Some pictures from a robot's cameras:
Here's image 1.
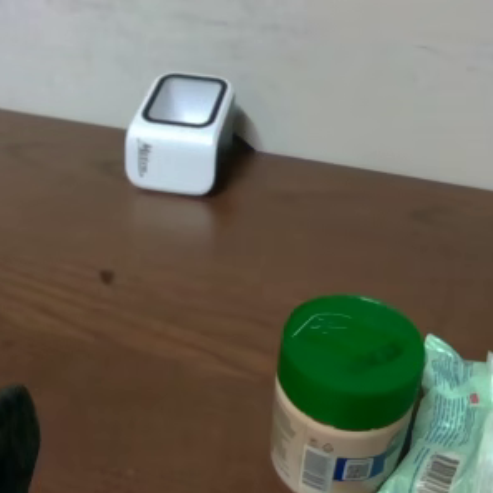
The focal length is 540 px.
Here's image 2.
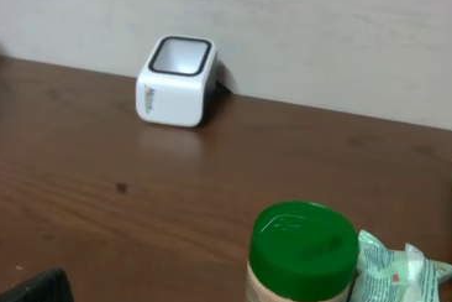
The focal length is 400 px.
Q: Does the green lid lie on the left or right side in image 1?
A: right
